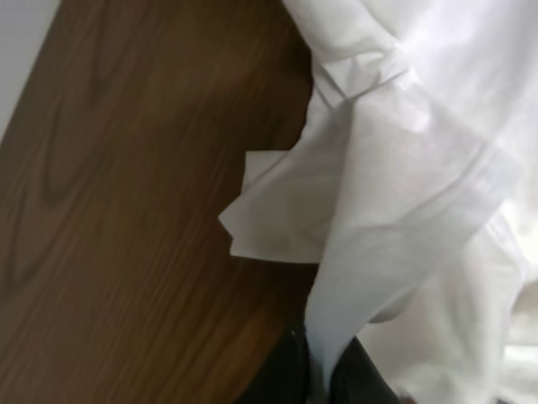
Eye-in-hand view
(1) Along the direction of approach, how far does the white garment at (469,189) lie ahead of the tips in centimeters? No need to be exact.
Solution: Roughly 11 centimetres.
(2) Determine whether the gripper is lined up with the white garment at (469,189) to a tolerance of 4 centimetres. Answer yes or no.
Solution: no
